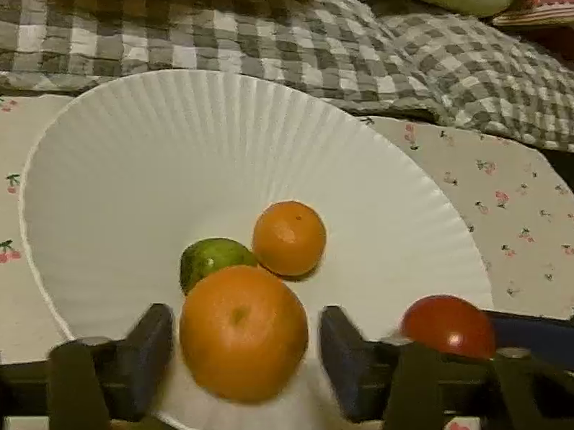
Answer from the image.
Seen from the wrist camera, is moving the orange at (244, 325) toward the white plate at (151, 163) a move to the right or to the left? Left
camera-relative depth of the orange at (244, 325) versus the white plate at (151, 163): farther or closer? Closer
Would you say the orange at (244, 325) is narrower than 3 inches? Yes
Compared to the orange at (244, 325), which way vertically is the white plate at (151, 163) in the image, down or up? Up
